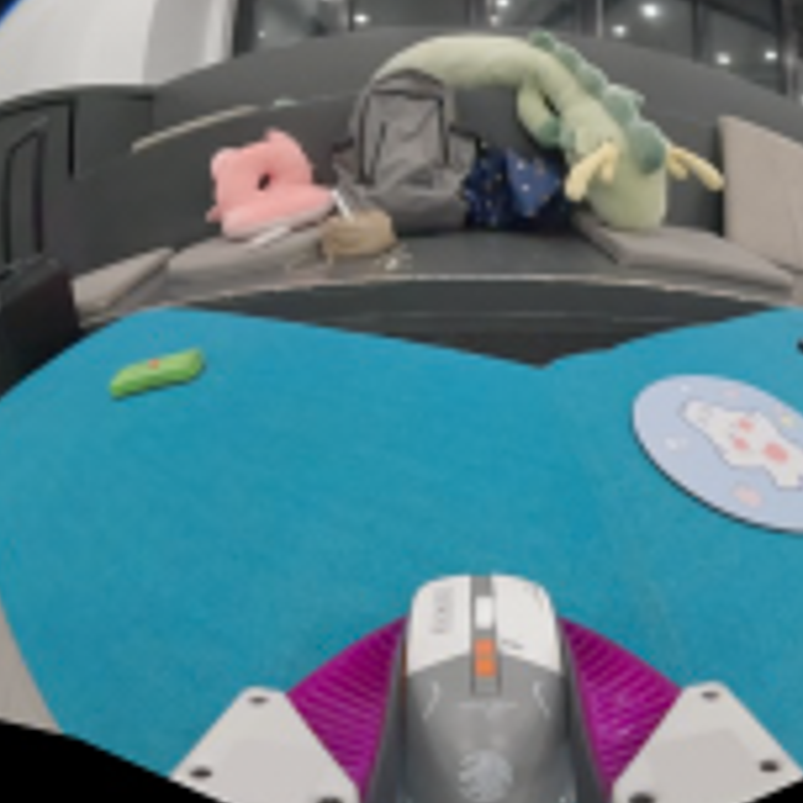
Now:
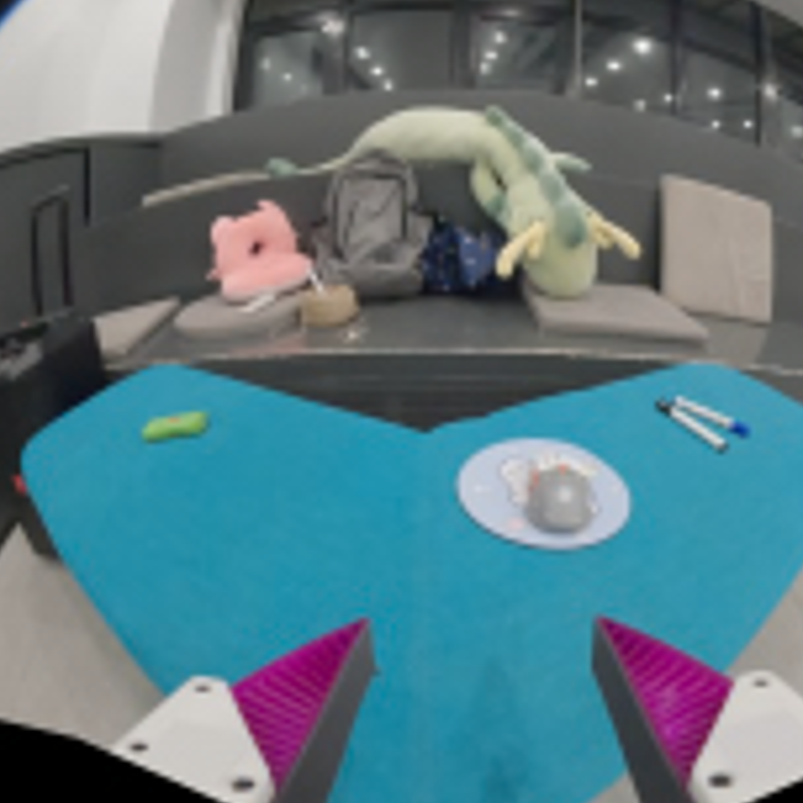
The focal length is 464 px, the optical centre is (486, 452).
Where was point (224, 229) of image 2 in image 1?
[226, 161]
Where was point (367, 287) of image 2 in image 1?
[402, 216]
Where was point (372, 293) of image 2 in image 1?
[407, 224]
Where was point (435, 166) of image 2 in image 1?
[475, 89]
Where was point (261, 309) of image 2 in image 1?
[273, 241]
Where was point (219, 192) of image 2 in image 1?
[220, 125]
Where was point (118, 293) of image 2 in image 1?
[103, 248]
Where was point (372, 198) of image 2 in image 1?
[405, 118]
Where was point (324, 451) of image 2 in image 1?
[396, 393]
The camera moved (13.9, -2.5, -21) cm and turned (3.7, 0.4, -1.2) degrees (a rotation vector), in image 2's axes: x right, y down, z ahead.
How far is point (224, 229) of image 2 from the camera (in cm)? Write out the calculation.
In image 1: (226, 161)
Lens distortion: too large to triangulate
Depth ≈ 108.8 cm
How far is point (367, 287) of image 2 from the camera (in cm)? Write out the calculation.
In image 1: (402, 216)
Lens distortion: too large to triangulate
Depth ≈ 118.3 cm
